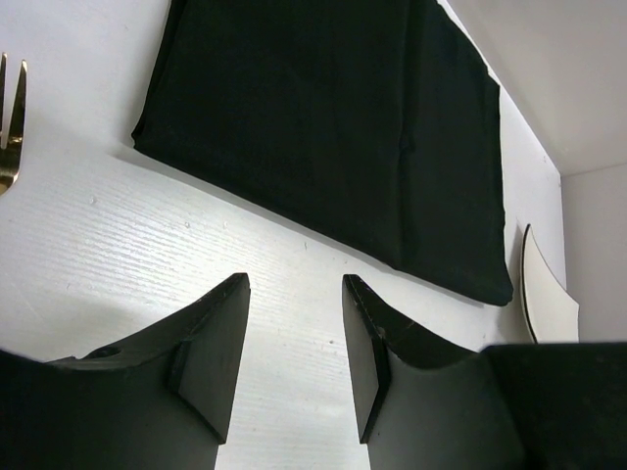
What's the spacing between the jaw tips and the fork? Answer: 13.5 centimetres
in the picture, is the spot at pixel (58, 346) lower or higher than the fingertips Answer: Lower
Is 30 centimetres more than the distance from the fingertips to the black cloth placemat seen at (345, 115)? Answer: Yes
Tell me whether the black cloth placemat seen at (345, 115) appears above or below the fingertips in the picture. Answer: Above
